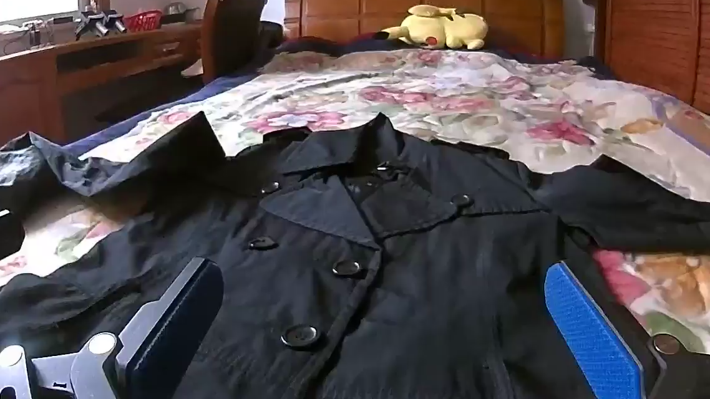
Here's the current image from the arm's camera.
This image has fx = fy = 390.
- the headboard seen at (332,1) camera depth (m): 1.79
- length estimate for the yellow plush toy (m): 0.36
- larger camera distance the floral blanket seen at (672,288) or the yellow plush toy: yellow plush toy
